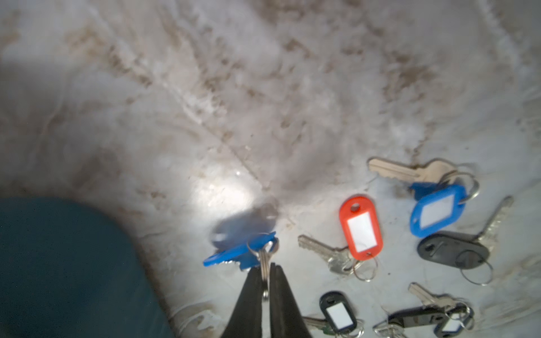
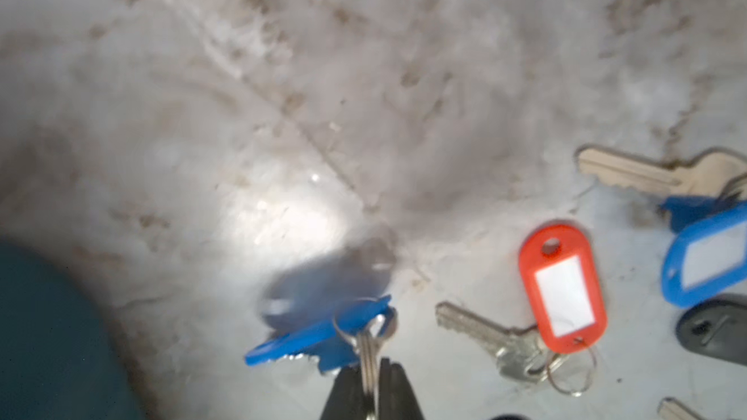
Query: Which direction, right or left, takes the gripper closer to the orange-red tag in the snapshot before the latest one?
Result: Right
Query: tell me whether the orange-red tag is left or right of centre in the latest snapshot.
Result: Right
